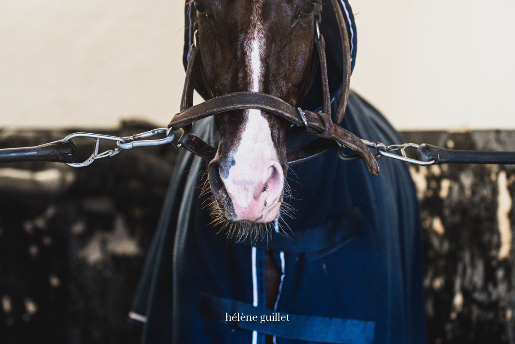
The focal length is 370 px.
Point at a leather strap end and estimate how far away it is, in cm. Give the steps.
Pixel: (357, 148)
Edge pixels: (334, 126), (379, 170)
Span in the image = sqrt((379 - 334)**2 + (170 - 126)**2) = 63 px
Physical span ~ 10.1 cm
Distance from the camera = focal length * physical span / span in the image = 370 * 10.1 / 63 = 59.3 cm
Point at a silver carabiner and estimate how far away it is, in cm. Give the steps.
Pixel: (147, 134)
Edge pixels: (116, 144), (174, 135)
Span in the image = sqrt((174 - 116)**2 + (144 - 135)**2) = 59 px
Physical span ~ 8.9 cm
Distance from the camera = focal length * physical span / span in the image = 370 * 8.9 / 59 = 55.8 cm
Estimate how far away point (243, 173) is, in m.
0.488
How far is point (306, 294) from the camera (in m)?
0.700
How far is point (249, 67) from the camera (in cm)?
53.9
